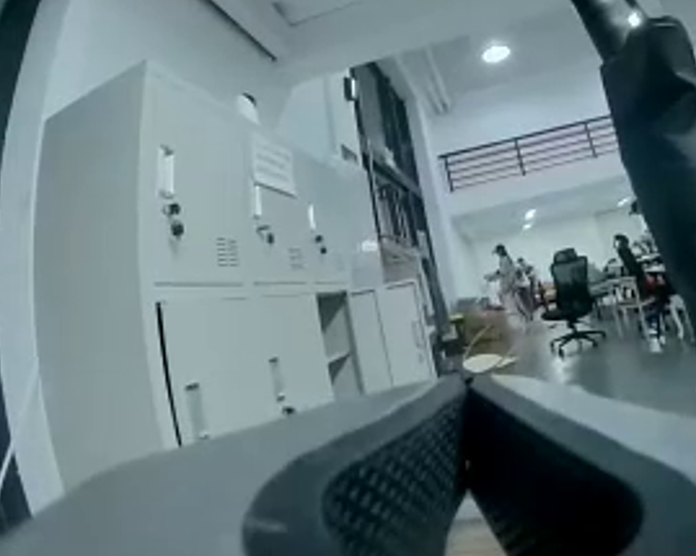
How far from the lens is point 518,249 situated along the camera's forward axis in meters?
4.773

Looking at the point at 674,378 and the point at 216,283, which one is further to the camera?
the point at 674,378

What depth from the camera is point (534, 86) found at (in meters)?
4.124

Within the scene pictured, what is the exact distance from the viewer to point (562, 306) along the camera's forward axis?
4.089 metres

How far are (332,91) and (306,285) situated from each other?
215.7 centimetres

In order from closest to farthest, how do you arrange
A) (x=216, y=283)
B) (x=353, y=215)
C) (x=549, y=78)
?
(x=216, y=283)
(x=353, y=215)
(x=549, y=78)

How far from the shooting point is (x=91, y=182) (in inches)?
30.42

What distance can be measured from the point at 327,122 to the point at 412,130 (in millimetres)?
2129

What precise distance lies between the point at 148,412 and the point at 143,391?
0.118 ft

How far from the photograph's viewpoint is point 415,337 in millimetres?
1434

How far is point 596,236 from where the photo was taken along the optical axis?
4368 millimetres

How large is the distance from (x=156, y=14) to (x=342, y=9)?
1099mm

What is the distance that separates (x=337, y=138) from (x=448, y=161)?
225.5 cm

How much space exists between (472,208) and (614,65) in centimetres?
465.1

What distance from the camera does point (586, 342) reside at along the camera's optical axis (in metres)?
3.921

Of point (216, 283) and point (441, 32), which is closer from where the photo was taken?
point (216, 283)

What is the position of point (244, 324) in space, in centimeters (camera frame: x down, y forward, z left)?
(10.8, 93.2, 23.6)

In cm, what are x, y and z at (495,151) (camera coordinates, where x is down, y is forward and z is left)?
(-153.7, 437.3, -178.0)

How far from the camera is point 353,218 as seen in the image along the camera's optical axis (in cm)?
162.7

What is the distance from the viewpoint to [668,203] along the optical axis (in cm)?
14.3

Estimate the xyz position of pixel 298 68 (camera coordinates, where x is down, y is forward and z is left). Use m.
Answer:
(-1.183, 2.089, 0.332)

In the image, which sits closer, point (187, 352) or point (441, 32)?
point (187, 352)

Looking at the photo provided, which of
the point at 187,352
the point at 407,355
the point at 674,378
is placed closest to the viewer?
the point at 187,352
